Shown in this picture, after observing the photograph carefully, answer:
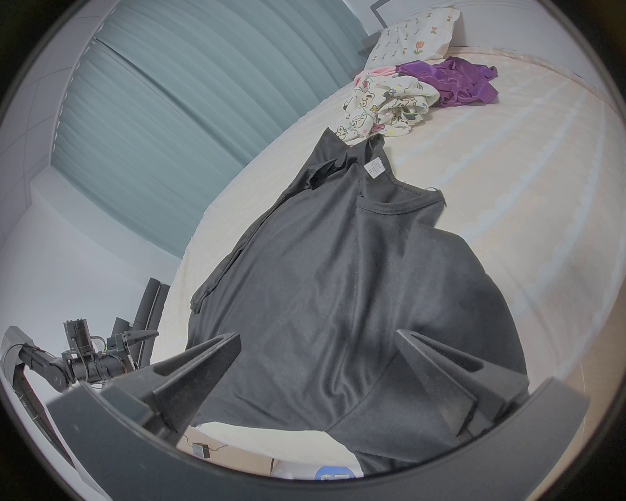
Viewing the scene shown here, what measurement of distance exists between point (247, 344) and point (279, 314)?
7.2 centimetres

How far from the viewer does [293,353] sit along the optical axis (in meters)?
0.168

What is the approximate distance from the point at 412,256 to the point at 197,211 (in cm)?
217.0

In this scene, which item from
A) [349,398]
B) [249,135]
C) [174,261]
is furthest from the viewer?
[174,261]

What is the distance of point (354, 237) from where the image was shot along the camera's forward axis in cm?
19.9

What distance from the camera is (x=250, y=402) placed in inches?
6.31

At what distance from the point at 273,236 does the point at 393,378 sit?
0.936 ft

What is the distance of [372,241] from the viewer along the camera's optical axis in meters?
0.173

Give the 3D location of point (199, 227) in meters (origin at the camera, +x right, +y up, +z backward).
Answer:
(-0.826, 0.169, -1.090)

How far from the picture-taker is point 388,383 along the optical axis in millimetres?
101

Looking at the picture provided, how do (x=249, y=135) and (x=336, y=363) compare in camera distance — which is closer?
(x=336, y=363)

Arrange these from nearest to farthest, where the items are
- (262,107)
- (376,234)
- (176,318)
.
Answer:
(376,234)
(176,318)
(262,107)

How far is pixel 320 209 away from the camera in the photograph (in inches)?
10.45

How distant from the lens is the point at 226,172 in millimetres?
1460

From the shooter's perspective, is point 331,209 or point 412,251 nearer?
point 412,251

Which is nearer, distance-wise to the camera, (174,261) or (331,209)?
(331,209)

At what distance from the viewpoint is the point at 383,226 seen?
0.175 m

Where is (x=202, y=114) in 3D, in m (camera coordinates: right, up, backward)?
(-0.940, 1.160, -1.029)

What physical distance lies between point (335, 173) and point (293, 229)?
128mm

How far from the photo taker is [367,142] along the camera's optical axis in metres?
0.227

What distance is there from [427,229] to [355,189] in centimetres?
13.3

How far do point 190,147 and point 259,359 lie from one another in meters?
1.829

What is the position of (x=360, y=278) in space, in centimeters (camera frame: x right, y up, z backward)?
(4.7, -2.7, -16.1)
